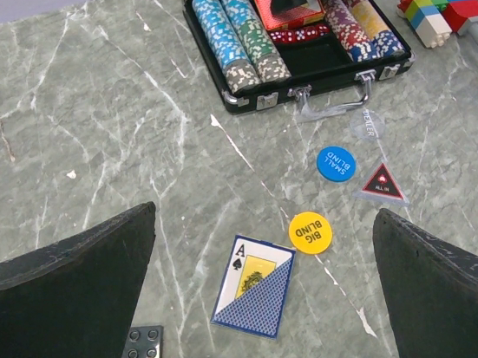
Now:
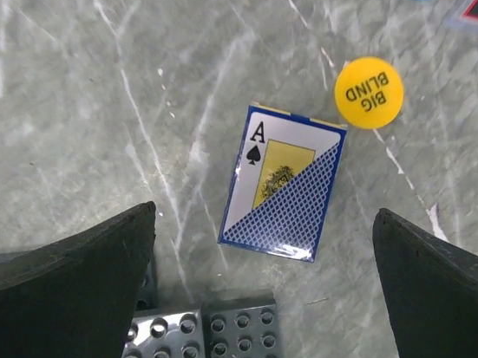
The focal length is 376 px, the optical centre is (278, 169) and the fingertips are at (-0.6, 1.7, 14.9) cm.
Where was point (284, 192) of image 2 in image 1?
[256, 288]
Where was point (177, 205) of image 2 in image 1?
[183, 302]
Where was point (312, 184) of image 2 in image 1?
[274, 284]
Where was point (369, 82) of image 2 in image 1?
[309, 226]
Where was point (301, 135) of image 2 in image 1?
[267, 253]
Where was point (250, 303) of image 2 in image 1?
out of view
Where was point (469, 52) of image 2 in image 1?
[371, 210]
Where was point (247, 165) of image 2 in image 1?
[233, 270]
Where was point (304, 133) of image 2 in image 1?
[269, 251]
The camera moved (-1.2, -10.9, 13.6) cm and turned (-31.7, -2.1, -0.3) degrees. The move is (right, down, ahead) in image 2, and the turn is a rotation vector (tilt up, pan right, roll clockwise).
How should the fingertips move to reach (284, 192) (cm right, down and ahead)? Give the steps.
Same point in image 1: (256, 288)
Lens distortion: small
With the camera's turn undone = (256, 288) rotated by (31.7, 2.1, 0.3) degrees = (270, 74)
Shift in y = 74 - 192 = -118 px
Pixels from centre = 74 - 169 = -95 px
Depth = (focal length * move down - pixels from centre * move ahead) / shift = (376 * (-10.9) - (-95) * 13.6) / (-118) = (-4098.4 - (-1292)) / (-118) = -2806.4 / (-118) = 23.8 cm
Right of the camera = (x - centre x) * depth / focal length = (284 - 278) * 23.8 / 376 = 0.4 cm
Down from the camera = (y - centre y) * depth / focal length = (192 - 169) * 23.8 / 376 = 1.5 cm
From the fingertips = (right, down, depth) - fingertips = (0.4, 1.5, 23.8) - (-0.6, 1.7, 14.9) = (1.0, -0.2, 8.9) cm
Is that point where the fingertips would close? no
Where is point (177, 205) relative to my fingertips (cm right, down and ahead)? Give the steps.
Same point in image 1: (183, 302)
Lens distortion: small
With the camera's turn undone = (183, 302) rotated by (31.7, 2.1, 0.3) degrees = (201, 87)
Shift in y = 87 - 205 = -118 px
Pixels from centre = 87 - 169 = -82 px
Depth = (focal length * move down - pixels from centre * move ahead) / shift = (376 * (-10.9) - (-82) * 13.6) / (-118) = (-4098.4 - (-1115.2)) / (-118) = -2983.2 / (-118) = 25.3 cm
Right of the camera = (x - centre x) * depth / focal length = (177 - 278) * 25.3 / 376 = -6.8 cm
Down from the camera = (y - centre y) * depth / focal length = (205 - 169) * 25.3 / 376 = 2.4 cm
From the fingertips = (right, down, depth) - fingertips = (-6.8, 2.4, 25.3) - (-0.6, 1.7, 14.9) = (-6.2, 0.7, 10.4) cm
Is that point where the fingertips would close? no
